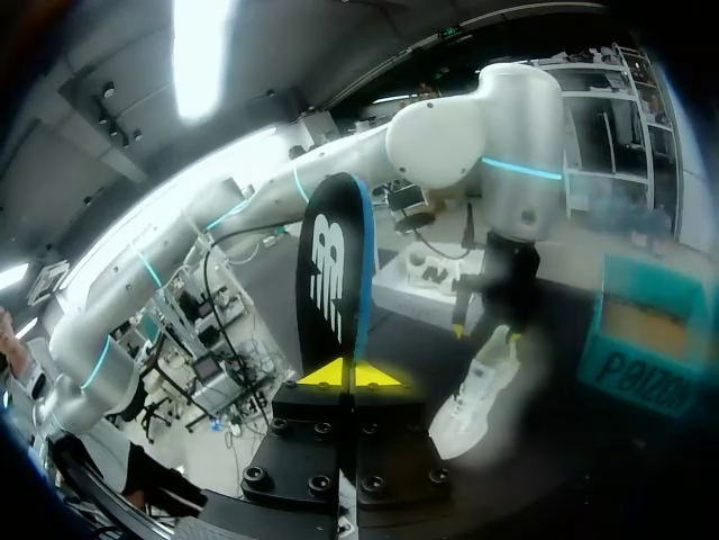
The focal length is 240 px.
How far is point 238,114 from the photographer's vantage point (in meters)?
3.601

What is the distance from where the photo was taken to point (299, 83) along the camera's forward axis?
11.924 ft

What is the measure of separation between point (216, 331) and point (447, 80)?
222.06 inches

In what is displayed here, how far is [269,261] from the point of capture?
1.955m

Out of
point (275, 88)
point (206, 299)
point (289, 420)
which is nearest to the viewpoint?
point (289, 420)

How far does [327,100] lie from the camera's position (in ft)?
13.877

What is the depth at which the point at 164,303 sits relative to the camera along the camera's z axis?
4.892 ft

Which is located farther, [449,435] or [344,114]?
[344,114]

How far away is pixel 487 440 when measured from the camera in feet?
1.043

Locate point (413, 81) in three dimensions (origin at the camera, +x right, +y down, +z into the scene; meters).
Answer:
(1.149, -3.569, 3.258)

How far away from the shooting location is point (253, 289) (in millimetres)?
1559

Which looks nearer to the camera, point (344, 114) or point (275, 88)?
point (275, 88)

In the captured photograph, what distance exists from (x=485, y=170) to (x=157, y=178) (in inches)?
199.44

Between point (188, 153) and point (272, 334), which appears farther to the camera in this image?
point (188, 153)

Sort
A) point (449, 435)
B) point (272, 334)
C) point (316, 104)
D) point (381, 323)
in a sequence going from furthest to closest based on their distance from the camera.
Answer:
point (316, 104), point (272, 334), point (381, 323), point (449, 435)

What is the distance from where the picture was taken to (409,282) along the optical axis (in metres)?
0.853

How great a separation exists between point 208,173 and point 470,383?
16.094 feet

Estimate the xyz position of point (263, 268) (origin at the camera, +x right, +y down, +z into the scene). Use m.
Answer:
(-0.734, -0.039, 1.870)

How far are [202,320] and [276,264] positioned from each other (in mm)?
1935

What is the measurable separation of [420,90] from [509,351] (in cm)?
358.9

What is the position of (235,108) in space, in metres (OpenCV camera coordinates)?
(-2.365, -3.319, 3.518)

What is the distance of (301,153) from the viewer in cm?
439.0

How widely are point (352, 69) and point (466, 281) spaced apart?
180.87 inches
